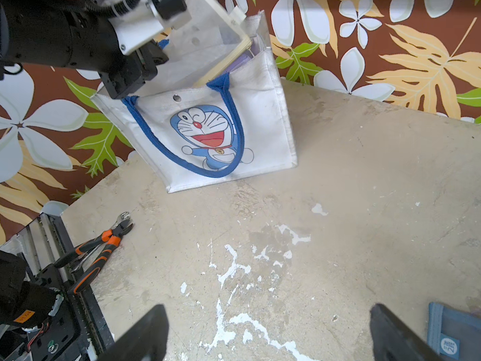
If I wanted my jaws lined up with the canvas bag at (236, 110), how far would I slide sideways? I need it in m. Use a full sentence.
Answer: Taken left-right from the claw, the canvas bag at (236, 110) is located 0.053m to the left.
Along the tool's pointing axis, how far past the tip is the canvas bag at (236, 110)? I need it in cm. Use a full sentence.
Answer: The along-axis distance from the fingertips to the canvas bag at (236, 110) works out to 31.5cm.
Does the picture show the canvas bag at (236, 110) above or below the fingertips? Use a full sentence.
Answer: The canvas bag at (236, 110) appears above the fingertips in the picture.
